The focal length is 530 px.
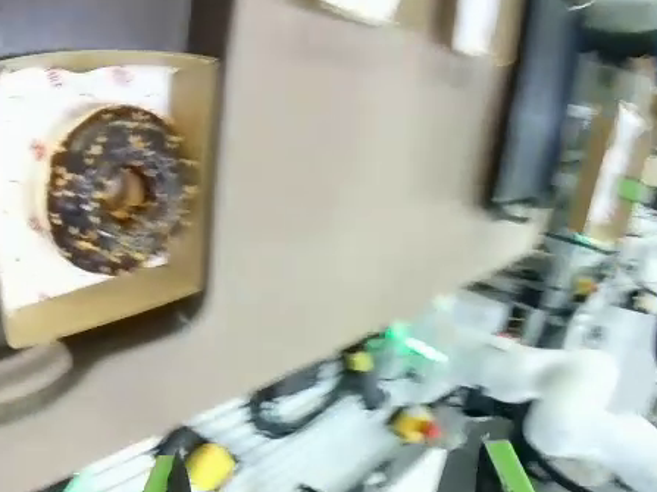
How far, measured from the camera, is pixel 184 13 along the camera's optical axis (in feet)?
0.99

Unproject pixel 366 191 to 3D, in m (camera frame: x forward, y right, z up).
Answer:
(0.524, 0.037, 0.054)

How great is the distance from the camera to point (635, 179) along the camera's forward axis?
0.54m

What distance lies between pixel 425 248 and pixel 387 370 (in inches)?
14.21

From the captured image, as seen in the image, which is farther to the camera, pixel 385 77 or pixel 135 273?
pixel 385 77

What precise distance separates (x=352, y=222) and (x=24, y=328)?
1.092ft

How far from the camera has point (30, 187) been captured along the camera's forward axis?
0.795 feet

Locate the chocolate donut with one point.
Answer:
[122, 190]

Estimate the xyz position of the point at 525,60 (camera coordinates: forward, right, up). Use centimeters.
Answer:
(66.8, 26.6, 25.7)

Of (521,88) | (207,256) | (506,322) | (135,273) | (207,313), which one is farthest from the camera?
(506,322)

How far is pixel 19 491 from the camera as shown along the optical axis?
0.29 m

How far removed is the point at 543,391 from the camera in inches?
33.97

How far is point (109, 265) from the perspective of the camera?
276 mm

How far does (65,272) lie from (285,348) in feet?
0.84

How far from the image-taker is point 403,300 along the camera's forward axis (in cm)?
65.5

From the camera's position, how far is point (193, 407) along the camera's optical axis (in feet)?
1.36

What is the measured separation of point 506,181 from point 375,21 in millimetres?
370

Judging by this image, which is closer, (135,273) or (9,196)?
(9,196)
